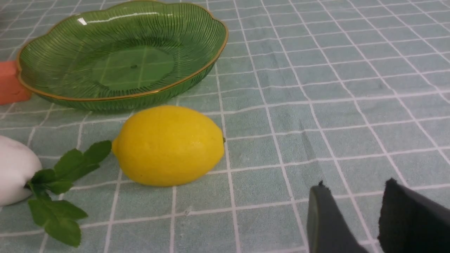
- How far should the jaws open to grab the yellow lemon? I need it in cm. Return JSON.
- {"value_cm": 8.8}
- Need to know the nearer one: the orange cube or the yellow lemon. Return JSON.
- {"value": "yellow lemon"}
